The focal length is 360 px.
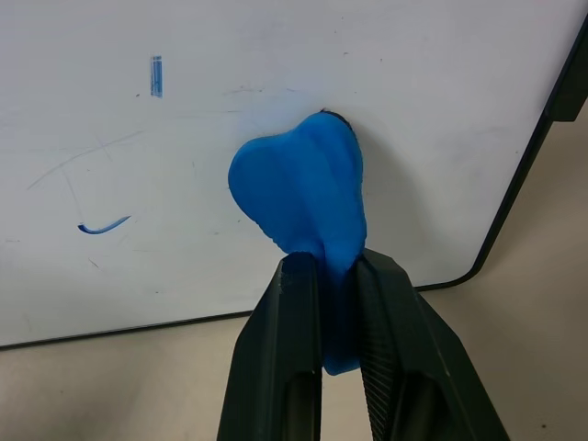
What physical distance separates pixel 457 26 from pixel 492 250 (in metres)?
0.119

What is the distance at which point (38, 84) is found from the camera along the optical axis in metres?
0.086

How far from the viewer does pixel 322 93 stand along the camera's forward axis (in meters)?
0.097

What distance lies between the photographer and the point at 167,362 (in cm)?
17.1

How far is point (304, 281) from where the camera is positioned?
73 millimetres

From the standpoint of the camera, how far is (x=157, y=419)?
6.34 inches

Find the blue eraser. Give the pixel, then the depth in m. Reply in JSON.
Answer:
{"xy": [309, 187], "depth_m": 0.091}

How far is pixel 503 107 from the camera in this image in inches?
4.15

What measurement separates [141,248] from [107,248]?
0.012m

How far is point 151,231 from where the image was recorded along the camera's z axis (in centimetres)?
12.7

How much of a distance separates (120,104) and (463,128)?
9.7 cm

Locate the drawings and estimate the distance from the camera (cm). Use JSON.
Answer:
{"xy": [96, 231], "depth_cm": 12.4}

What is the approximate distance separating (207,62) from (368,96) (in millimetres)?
43

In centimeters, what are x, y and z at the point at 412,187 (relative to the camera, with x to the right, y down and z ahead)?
(4.2, -1.1, 12.4)

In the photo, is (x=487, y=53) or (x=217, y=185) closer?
(x=487, y=53)

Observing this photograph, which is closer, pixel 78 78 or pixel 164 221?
pixel 78 78

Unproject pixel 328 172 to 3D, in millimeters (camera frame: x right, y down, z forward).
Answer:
(10, -12, 89)

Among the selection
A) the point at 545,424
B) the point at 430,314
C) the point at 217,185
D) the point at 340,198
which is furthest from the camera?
the point at 545,424

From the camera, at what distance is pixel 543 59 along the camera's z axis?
0.096 metres
